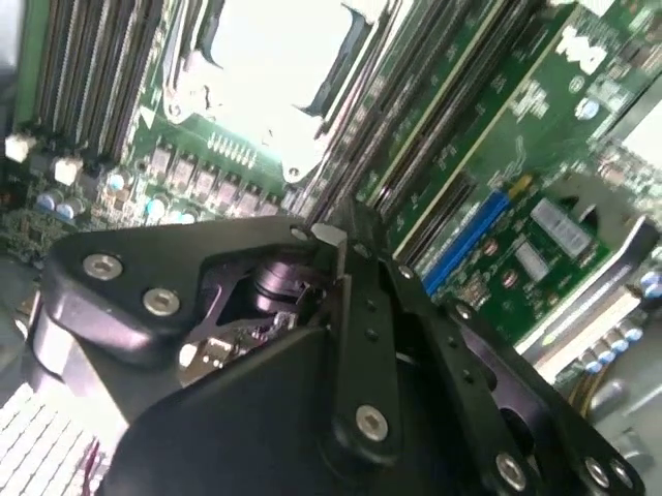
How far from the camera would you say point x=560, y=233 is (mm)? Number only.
141
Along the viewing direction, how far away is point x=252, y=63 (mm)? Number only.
156
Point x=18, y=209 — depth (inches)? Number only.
7.8
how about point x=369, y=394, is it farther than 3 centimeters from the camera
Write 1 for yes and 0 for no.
1
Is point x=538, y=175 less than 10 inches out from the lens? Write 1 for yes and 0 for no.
1
